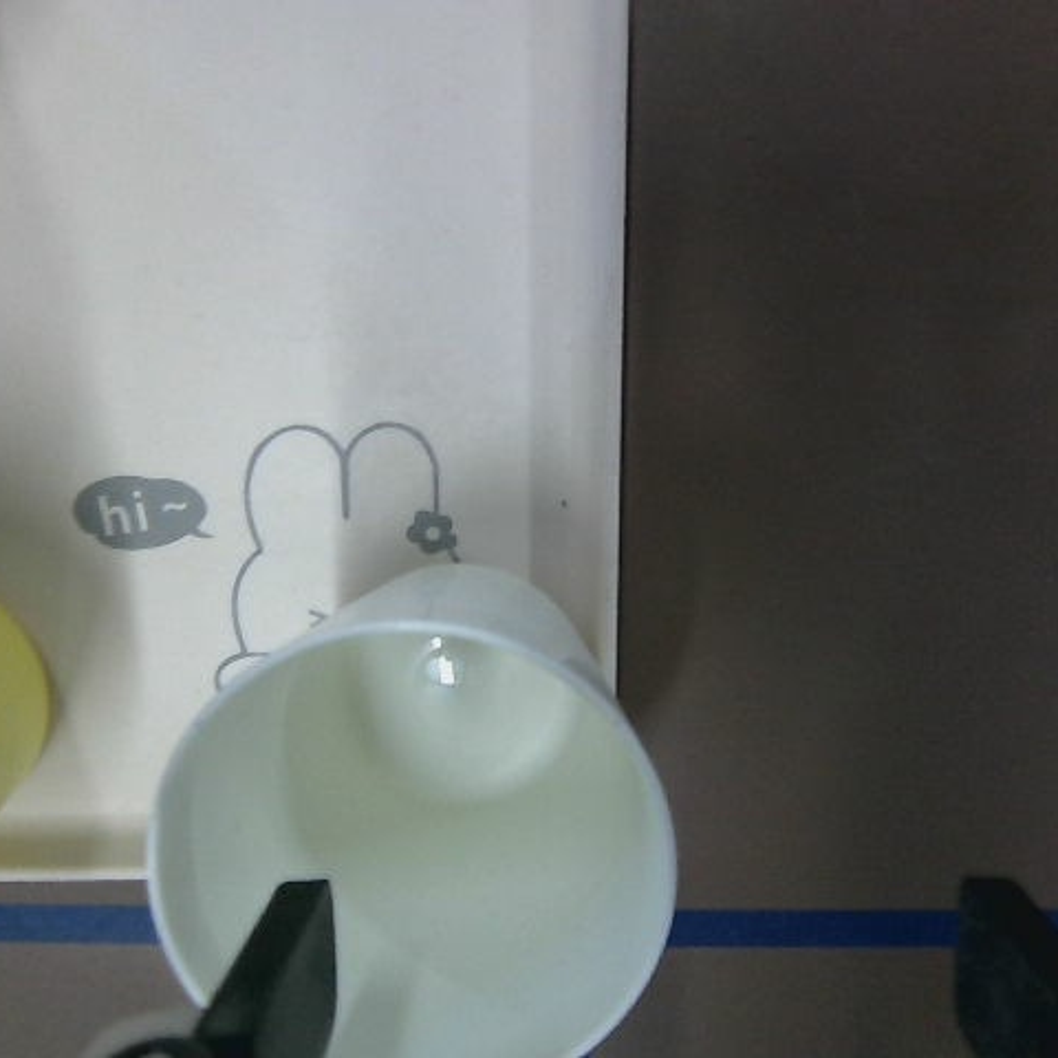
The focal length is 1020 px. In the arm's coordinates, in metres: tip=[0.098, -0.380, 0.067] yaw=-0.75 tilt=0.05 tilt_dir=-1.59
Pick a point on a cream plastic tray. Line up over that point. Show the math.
Cream plastic tray: pixel (245, 285)
Spot straight below the gripper: (655, 899)
Error right in the image ≈ -0.077 m
Error up in the image ≈ 0.102 m
Image right, in the arm's axes = (cos(yaw), sin(yaw)) = (cos(-0.75), sin(-0.75)) = (0.732, -0.682)
Image up, in the arm's axes = (-sin(yaw), cos(yaw)) = (0.682, 0.732)
Move = error right × image right + error up × image up = -0.077 × (0.732, -0.682) + 0.102 × (0.682, 0.732) = (0.013, 0.127) m
Goal = tip + move = (0.098, -0.380) + (0.013, 0.127) = (0.111, -0.253) m
Length of the move = √(0.013² + 0.127²) = 0.128 m
Lined up already (within 0.02 m)? 0.128 ≥ 0.02, so no
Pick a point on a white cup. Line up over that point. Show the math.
White cup: pixel (435, 754)
Spot straight below the gripper: (655, 899)
Error right in the image ≈ -0.043 m
Error up in the image ≈ -0.005 m (as if seen from straight overhead; perspective puts the point's pixel above the landing spot)
Image right, in the arm's axes = (cos(yaw), sin(yaw)) = (cos(-0.75), sin(-0.75)) = (0.732, -0.682)
Image up, in the arm's axes = (-sin(yaw), cos(yaw)) = (0.682, 0.732)
Move = error right × image right + error up × image up = -0.043 × (0.732, -0.682) + (-0.005) × (0.682, 0.732) = (-0.035, 0.026) m
Goal = tip + move = (0.098, -0.380) + (-0.035, 0.026) = (0.063, -0.354) m
Length of the move = √((-0.035)² + 0.026²) = 0.044 m
Lined up already (within 0.02 m)? 0.044 ≥ 0.02, so no
